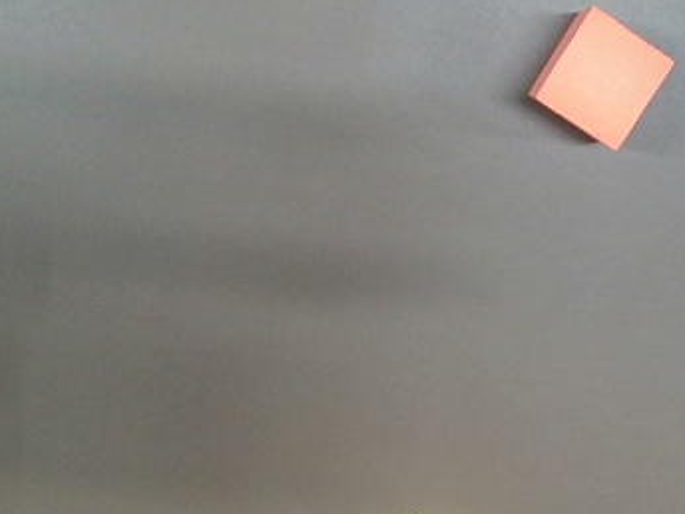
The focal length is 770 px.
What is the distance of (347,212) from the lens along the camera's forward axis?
55.1 centimetres

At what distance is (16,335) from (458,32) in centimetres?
39.8

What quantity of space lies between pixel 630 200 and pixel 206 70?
0.993 ft

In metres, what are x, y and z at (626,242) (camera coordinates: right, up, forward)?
(0.199, 0.011, 0.523)

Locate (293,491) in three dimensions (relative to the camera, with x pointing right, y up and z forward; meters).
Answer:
(-0.038, -0.186, 0.613)

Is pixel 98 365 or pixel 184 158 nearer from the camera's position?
pixel 184 158

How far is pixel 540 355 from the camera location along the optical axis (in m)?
0.55

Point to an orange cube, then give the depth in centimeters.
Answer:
[602, 76], 44.4 centimeters

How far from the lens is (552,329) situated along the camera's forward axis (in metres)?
0.55

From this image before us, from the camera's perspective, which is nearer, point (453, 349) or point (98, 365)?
point (453, 349)

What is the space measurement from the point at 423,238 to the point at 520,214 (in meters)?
0.07

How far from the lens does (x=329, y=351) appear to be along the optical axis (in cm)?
57.9

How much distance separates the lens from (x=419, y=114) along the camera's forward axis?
0.53 metres

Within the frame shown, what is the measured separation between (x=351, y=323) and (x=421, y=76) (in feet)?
0.60

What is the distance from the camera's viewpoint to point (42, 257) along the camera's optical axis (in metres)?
0.60

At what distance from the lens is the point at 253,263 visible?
572 millimetres

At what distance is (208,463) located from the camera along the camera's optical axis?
61.8 centimetres
